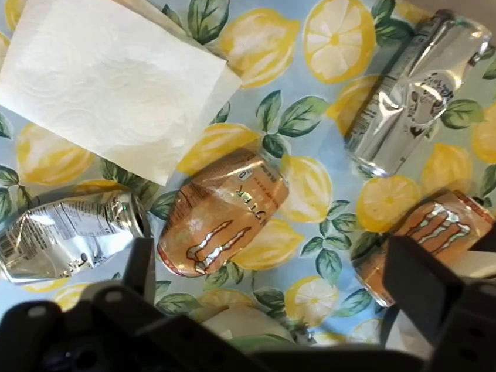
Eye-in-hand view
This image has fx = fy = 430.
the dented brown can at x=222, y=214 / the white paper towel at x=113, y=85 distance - 0.16 meters
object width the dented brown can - 0.09 meters
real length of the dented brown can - 0.14 meters
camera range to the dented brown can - 0.42 meters
